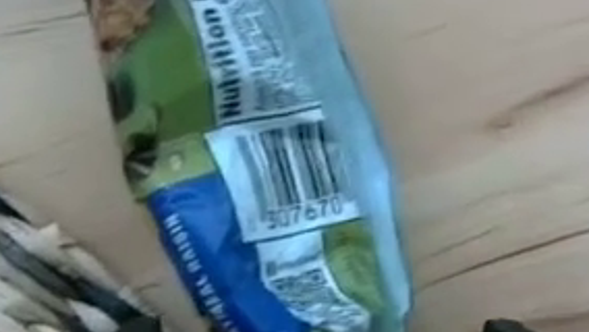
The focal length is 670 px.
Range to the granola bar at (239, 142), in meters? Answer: 0.102 m from the camera.
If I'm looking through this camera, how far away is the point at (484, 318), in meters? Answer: 0.120 m, roughly.
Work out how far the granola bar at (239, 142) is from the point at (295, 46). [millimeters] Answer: About 18 mm, straight-line.
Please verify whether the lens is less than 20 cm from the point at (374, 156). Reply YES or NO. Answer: YES
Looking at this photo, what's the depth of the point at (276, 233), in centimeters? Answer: Looks like 10.1 cm.
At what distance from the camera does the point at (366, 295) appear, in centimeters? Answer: It's about 10.1 cm away.
